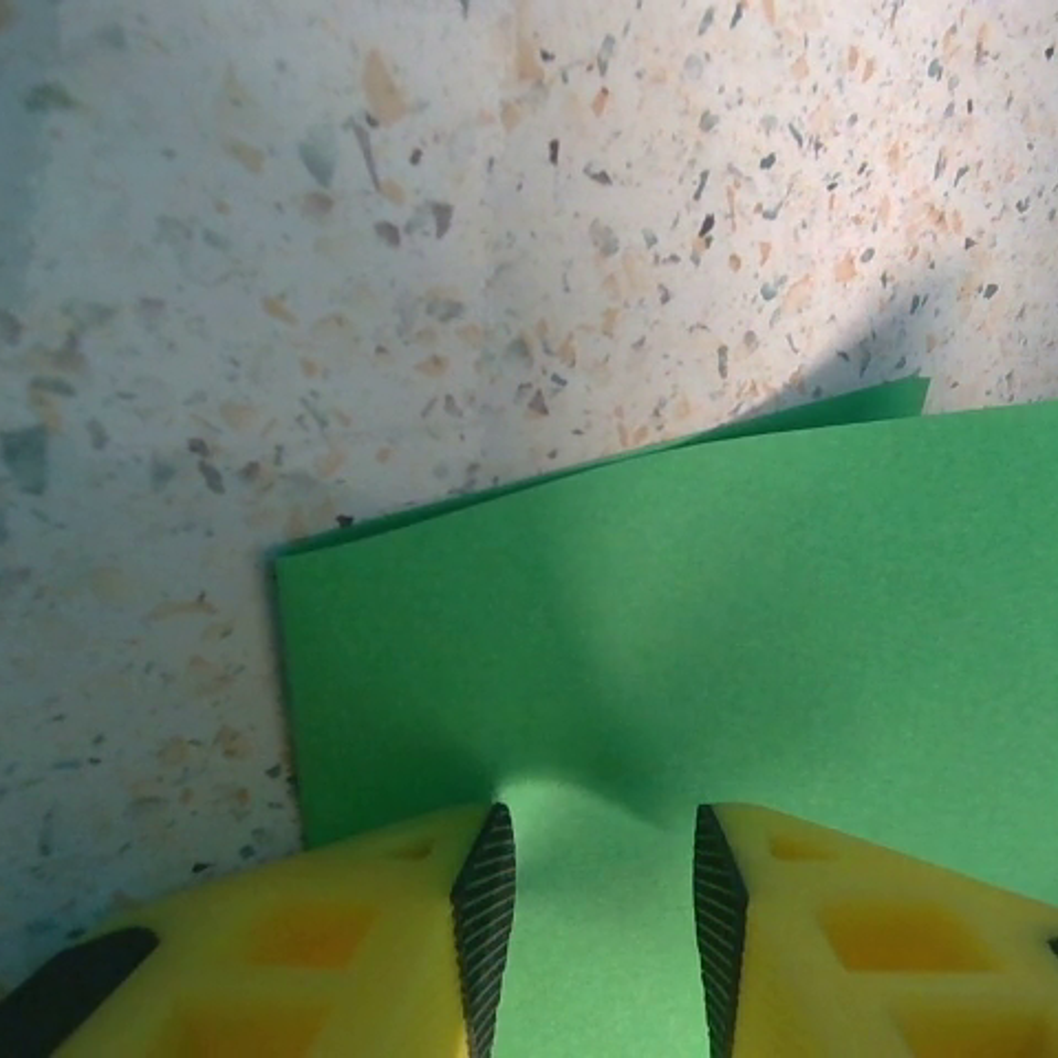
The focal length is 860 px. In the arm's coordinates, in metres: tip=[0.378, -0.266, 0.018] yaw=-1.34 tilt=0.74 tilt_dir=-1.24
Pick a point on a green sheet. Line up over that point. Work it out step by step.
Green sheet: at (858, 629)
Spot straight below the gripper: (579, 828)
Gap right in the image ≈ 0.044 m
Gap up in the image ≈ 0.010 m
Image right, in the arm's axes = (cos(yaw), sin(yaw)) = (cos(-1.34), sin(-1.34)) = (0.229, -0.973)
Image up, in the arm's axes = (-sin(yaw), cos(yaw)) = (0.973, 0.229)
Move = gap right * image right + gap up * image up = 0.044 * (0.229, -0.973) + 0.010 * (0.973, 0.229) = (0.020, -0.041) m
New position = tip + move = (0.378, -0.266) + (0.020, -0.041) = (0.398, -0.307) m
Distance to move = sqrt(0.020^2 + (-0.041)^2) = 0.046 m
Lined up already (within 0.02 m)? 0.046 >= 0.02, so no
